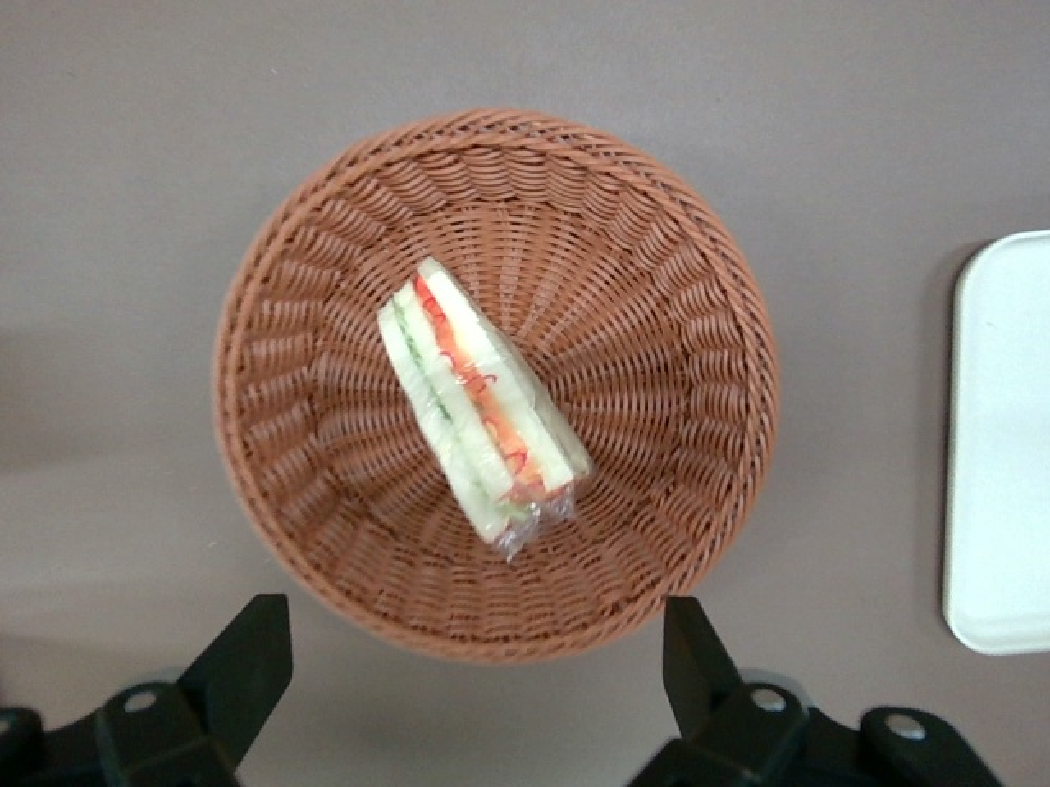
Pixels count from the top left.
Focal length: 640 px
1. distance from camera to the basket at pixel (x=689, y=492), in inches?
Depth: 14.3in.
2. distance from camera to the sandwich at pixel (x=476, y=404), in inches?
Depth: 11.2in.
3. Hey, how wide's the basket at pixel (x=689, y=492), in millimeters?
Roughly 288mm.
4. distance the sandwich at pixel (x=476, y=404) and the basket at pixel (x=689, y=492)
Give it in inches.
approx 5.8in
